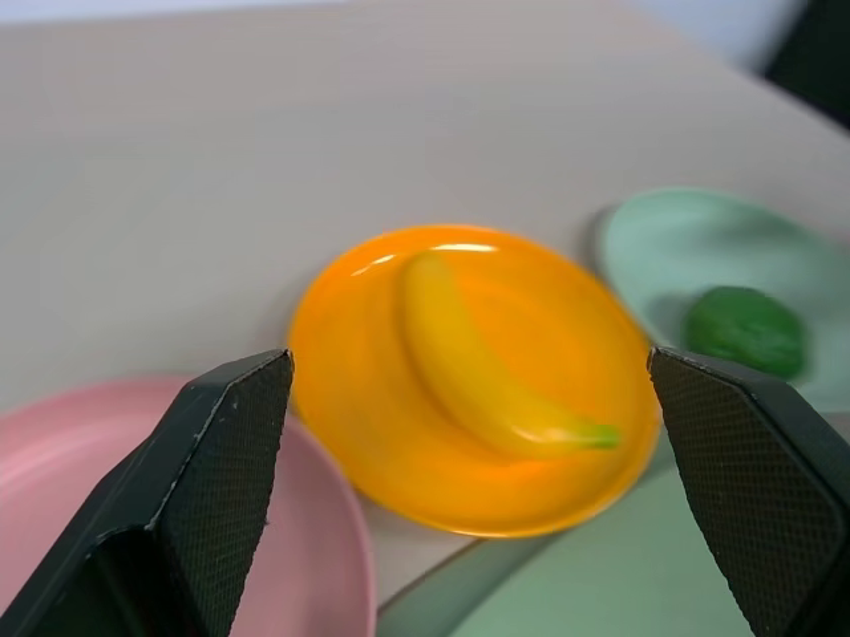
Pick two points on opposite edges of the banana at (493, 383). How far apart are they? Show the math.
Physical span ~ 12.3 cm
Opposite edges: (399, 289), (565, 454)
Span in pixels = sqrt((565 - 399)**2 + (454 - 289)**2) = 234 px
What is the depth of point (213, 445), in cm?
6.8
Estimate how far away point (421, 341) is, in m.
0.27
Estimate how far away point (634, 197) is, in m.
0.39
